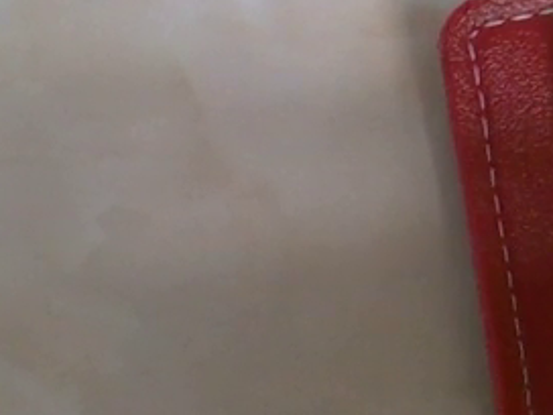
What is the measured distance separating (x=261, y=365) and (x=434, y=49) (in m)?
0.044

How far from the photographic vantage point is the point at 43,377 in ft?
0.340

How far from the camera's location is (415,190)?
0.322 feet

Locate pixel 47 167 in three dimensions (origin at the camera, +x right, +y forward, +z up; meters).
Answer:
(-0.029, 0.099, 0.005)

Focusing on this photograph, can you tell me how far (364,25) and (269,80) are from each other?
13 millimetres

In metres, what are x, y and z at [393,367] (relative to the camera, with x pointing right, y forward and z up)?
(0.015, 0.102, -0.020)

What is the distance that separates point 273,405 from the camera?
4.06 inches

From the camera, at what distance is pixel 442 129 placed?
9.7 cm

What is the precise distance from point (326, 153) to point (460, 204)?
0.017 metres

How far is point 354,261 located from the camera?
0.100 m

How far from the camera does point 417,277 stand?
100 millimetres

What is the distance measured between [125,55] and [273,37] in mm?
18

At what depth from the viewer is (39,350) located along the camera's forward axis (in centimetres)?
10.3

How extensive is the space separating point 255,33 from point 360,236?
0.092 ft

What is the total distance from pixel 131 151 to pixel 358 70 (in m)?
0.030

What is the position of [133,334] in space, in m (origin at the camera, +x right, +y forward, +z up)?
(-0.018, 0.102, -0.016)

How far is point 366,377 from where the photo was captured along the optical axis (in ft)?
0.335

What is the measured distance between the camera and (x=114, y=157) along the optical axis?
0.324 feet
